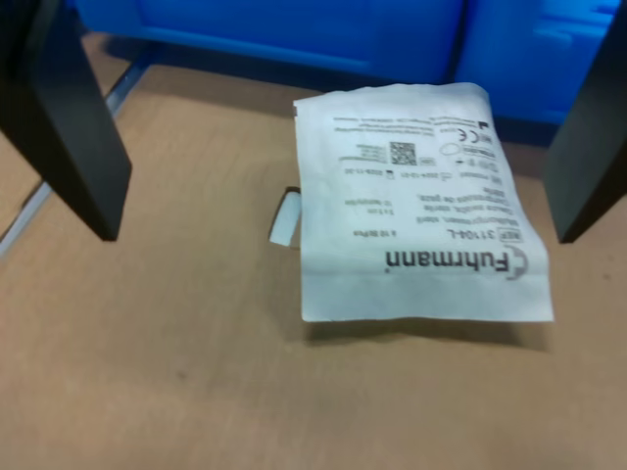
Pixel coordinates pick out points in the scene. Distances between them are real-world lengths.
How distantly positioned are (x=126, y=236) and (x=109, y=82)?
0.085m

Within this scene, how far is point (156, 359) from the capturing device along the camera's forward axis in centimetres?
17.2

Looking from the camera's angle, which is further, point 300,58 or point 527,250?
point 300,58

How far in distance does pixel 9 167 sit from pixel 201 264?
3.29 inches

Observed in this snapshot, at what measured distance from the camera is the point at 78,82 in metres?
0.097

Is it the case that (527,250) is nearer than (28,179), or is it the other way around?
(527,250)

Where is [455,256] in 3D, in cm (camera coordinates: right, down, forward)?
(3.9, 0.6, 17.2)

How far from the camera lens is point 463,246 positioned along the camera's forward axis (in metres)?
0.173

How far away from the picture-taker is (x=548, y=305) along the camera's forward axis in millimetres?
172

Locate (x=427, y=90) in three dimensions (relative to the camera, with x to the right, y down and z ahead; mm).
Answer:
(38, -49, 207)

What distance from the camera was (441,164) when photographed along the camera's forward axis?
0.189 m

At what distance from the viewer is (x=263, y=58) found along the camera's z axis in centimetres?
24.1

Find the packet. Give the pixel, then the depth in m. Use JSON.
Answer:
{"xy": [417, 207], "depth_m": 0.178}

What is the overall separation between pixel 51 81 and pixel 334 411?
11.3 centimetres

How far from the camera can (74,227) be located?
0.201 meters

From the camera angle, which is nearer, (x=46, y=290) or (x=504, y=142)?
(x=46, y=290)

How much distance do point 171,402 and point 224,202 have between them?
0.074 meters

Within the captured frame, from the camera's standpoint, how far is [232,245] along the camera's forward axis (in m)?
0.199
